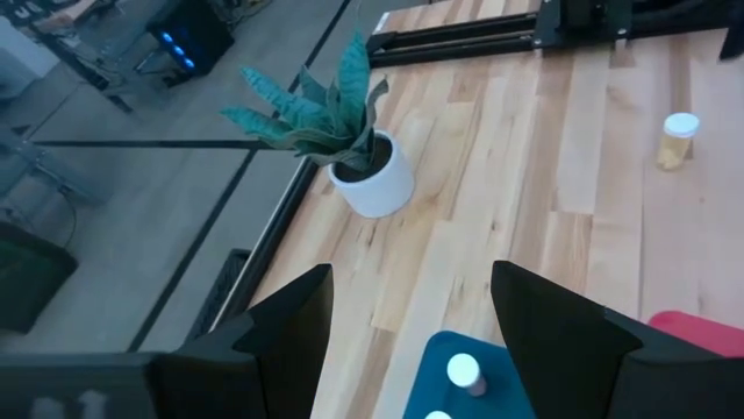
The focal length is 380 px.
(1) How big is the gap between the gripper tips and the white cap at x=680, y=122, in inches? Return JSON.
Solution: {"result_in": 15.8}
